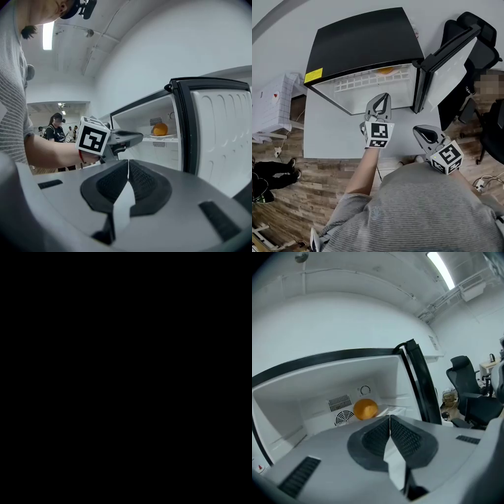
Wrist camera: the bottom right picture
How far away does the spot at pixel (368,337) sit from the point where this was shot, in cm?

89.4

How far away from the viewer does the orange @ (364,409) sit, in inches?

7.6

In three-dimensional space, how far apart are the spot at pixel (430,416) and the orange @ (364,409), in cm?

18.2

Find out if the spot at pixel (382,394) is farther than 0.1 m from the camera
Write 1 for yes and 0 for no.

1

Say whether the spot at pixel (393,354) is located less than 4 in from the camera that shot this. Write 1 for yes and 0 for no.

0

